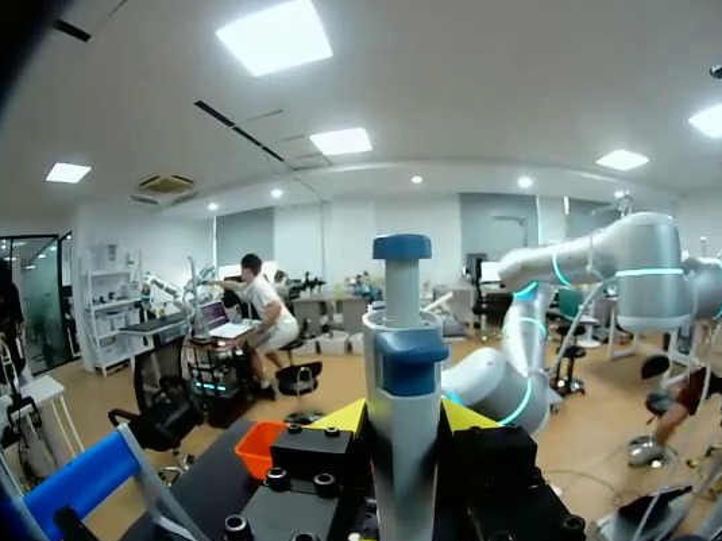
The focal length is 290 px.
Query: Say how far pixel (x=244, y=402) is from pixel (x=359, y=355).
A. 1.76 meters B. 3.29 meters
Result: A
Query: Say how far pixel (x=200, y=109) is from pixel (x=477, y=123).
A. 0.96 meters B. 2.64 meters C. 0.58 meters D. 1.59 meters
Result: B
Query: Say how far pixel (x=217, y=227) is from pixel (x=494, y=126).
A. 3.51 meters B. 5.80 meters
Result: B
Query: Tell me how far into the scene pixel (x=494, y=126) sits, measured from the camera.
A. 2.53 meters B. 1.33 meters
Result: A
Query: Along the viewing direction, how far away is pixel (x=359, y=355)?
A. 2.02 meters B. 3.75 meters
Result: B
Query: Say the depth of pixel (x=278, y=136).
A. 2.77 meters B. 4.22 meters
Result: A
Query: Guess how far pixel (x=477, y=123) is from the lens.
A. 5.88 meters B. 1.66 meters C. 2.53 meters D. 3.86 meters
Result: C
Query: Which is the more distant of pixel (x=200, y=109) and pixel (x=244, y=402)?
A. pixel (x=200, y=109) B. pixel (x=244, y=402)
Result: B
